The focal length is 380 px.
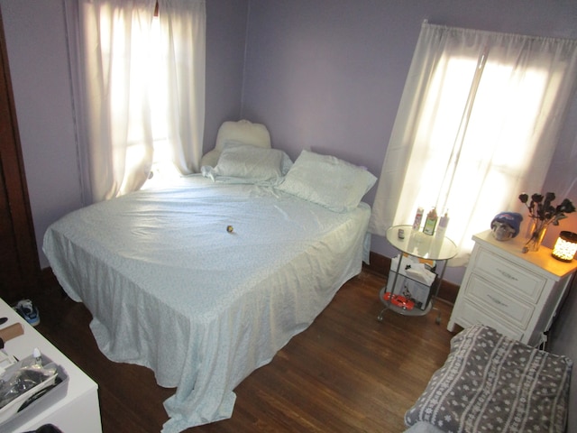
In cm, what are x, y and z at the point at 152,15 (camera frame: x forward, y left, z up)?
(248, 88, 130)

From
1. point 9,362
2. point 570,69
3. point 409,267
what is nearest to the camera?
point 9,362

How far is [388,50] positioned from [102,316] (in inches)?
103

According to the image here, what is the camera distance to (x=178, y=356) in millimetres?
1762

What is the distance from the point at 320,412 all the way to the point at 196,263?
3.25ft

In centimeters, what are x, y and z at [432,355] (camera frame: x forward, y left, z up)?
(243, -91, -89)

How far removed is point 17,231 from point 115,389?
1.16 meters

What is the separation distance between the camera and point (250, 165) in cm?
312

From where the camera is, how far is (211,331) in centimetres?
165

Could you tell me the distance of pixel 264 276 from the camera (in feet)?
6.45

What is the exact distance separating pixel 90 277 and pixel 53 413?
1.01 metres

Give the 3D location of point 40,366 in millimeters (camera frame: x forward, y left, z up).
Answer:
(1240, 807, -488)

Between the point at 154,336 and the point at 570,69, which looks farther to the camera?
the point at 570,69

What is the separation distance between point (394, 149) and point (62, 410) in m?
2.52

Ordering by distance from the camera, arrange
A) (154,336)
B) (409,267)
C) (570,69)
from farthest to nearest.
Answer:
1. (409,267)
2. (570,69)
3. (154,336)

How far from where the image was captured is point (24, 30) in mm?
2035

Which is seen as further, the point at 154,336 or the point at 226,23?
the point at 226,23

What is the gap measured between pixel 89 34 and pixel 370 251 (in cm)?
255

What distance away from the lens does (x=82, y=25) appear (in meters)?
2.17

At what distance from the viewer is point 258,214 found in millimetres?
2600

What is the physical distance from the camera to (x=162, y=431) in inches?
67.9

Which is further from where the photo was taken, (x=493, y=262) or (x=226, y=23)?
(x=226, y=23)

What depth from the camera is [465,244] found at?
109 inches
